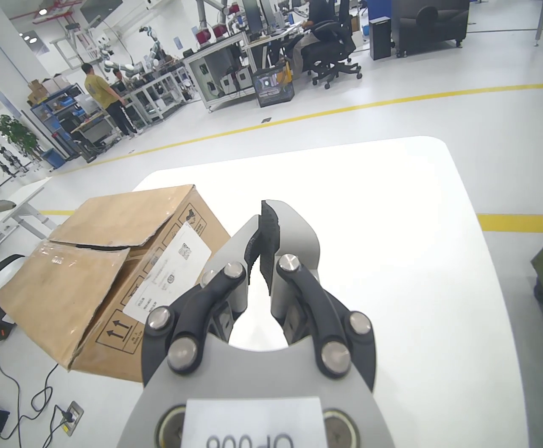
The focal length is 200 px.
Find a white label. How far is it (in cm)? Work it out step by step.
Location: (178, 268)
Edge pixels: (139, 321), (200, 238)
Size in the image = sqrt((200 - 139)**2 + (321 - 238)**2) = 103 px
True size ~ 12.5 cm
Distance from the camera = focal length * true size / size in the image = 200 * 12.5 / 103 = 24.3 cm
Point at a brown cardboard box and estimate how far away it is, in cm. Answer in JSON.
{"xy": [68, 294], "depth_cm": 22.0}
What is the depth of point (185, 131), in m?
3.252
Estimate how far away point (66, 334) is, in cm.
18.1
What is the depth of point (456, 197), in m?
0.312
